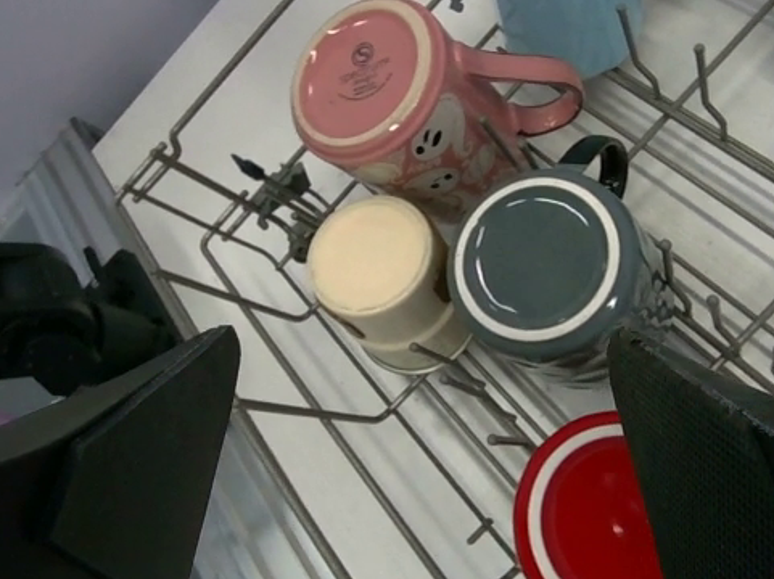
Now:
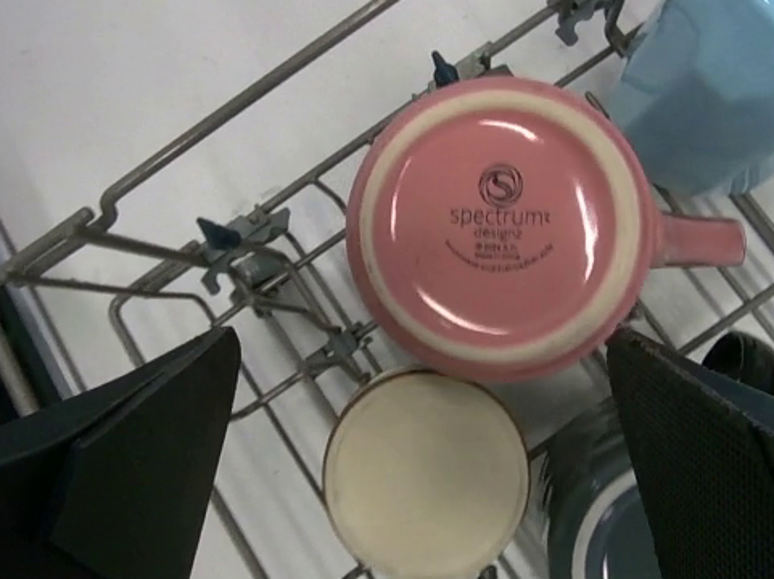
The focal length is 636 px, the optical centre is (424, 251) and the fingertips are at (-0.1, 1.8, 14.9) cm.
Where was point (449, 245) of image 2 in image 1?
[340, 94]
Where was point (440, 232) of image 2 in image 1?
[335, 90]
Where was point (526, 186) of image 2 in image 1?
[375, 49]
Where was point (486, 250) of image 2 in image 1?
[360, 89]
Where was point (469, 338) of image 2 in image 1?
[354, 135]
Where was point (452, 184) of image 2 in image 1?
[338, 63]
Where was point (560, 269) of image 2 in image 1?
[398, 83]
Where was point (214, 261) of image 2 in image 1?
[260, 204]
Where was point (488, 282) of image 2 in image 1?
[362, 105]
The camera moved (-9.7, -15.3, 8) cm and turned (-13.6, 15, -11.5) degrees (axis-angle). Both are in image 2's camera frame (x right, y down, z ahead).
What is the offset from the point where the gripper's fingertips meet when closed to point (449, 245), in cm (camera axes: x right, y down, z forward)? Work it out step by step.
In image 1: (340, 94)
Lens distortion: small
With the camera's turn undone = (340, 94) rotated by (13.6, -15, 11.5) degrees = (200, -133)
Disparity in y = -133 - 245 = -378 px
Pixels from centre = -133 - 251 = -384 px
Depth = (focal length * move down - pixels from centre * move ahead) / disparity = (636 * (-15.3) - (-384) * 8) / (-378) = (-9730.8 - (-3072)) / (-378) = -6658.8 / (-378) = 17.6 cm
Right of the camera = (x - centre x) * depth / focal length = (449 - 424) * 17.6 / 636 = 0.7 cm
Down from the camera = (y - centre y) * depth / focal length = (245 - 251) * 17.6 / 636 = -0.2 cm
Offset = (right, down, depth) - fingertips = (0.7, -0.2, 17.6) - (-0.1, 1.8, 14.9) = (0.8, -2.0, 2.7) cm
Would the fingertips close on that exact spot? no
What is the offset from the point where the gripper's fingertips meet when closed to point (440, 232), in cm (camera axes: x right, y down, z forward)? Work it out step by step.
In image 1: (335, 90)
Lens distortion: small
With the camera's turn undone = (335, 90) rotated by (13.6, -15, 11.5) degrees = (194, -140)
Disparity in y = -140 - 232 = -372 px
Pixels from centre = -140 - 251 = -391 px
Depth = (focal length * move down - pixels from centre * move ahead) / disparity = (636 * (-15.3) - (-391) * 8) / (-372) = (-9730.8 - (-3128)) / (-372) = -6602.8 / (-372) = 17.7 cm
Right of the camera = (x - centre x) * depth / focal length = (440 - 424) * 17.7 / 636 = 0.4 cm
Down from the camera = (y - centre y) * depth / focal length = (232 - 251) * 17.7 / 636 = -0.5 cm
Offset = (right, down, depth) - fingertips = (0.4, -0.5, 17.7) - (-0.1, 1.8, 14.9) = (0.5, -2.3, 2.8) cm
Would the fingertips close on that exact spot? no
